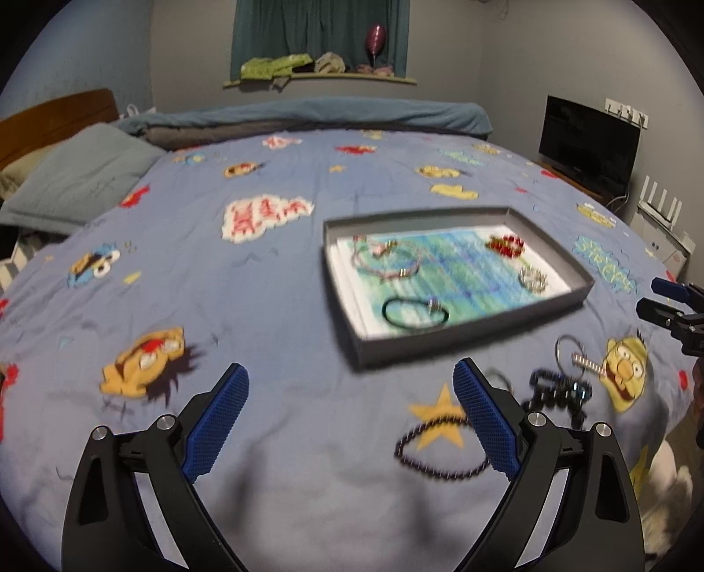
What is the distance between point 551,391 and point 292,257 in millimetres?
306

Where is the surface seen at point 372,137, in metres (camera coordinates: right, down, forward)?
(0.079, -0.588, 0.919)

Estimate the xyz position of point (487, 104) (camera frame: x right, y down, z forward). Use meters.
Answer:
(1.233, -1.694, 1.806)

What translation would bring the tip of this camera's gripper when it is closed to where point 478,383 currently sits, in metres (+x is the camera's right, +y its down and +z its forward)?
(0.047, -0.001, -0.042)

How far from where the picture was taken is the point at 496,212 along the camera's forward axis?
365mm

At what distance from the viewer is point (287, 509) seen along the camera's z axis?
0.123 meters

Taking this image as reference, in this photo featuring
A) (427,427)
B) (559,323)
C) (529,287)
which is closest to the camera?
(427,427)

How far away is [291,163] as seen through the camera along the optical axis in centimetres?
62.7

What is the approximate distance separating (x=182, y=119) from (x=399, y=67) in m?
1.889

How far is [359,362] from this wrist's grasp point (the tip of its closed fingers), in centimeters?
7.3

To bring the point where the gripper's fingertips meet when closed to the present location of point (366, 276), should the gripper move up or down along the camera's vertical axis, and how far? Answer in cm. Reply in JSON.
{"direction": "up", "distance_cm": 5.0}

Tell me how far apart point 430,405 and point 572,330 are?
7.40 inches

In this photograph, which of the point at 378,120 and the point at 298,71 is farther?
the point at 298,71

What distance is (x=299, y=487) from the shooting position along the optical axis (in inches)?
5.29

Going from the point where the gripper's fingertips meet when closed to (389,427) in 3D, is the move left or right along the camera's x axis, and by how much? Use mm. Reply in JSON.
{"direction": "right", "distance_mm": 26}

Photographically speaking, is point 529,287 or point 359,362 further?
point 529,287

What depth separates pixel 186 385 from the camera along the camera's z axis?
0.176 m

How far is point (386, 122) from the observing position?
104.0cm

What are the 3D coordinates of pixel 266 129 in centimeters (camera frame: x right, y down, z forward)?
(-35.9, -67.5, 95.1)

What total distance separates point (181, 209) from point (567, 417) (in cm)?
63.8

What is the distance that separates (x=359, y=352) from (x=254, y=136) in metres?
1.112

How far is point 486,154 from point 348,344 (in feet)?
3.108

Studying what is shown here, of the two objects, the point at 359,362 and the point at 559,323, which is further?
the point at 559,323

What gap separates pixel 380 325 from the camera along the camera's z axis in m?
0.235

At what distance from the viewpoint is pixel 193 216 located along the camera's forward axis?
1.331 ft

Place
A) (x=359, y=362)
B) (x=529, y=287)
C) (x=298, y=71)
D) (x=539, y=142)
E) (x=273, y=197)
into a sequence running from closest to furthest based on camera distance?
(x=359, y=362)
(x=529, y=287)
(x=273, y=197)
(x=539, y=142)
(x=298, y=71)

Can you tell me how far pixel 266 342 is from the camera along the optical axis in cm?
22.3
